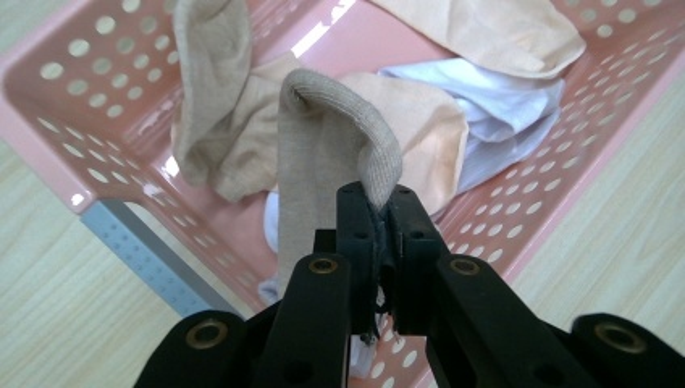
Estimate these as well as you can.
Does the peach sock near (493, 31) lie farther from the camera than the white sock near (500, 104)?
Yes
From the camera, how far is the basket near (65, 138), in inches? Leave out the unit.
6.0
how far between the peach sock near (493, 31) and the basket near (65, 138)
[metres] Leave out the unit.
0.254
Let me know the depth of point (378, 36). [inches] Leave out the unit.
9.4
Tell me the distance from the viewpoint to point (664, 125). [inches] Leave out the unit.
10.2
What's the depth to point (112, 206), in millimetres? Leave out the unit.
139
